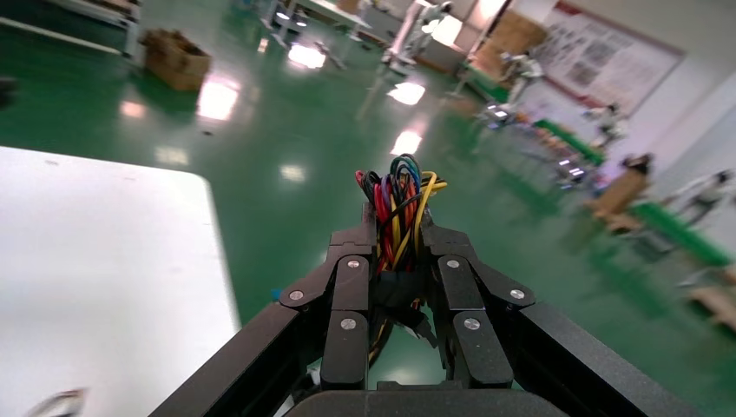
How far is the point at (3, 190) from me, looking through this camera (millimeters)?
The depth is 742 millimeters.
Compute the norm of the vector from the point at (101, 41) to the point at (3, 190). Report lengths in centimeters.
Approximately 237.1 centimeters.
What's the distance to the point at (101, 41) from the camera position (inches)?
99.5 inches or so.
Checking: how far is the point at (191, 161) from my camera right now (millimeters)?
Its depth is about 2053 millimeters.
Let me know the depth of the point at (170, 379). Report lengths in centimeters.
Around 63.4 centimeters.
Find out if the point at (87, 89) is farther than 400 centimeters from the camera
no
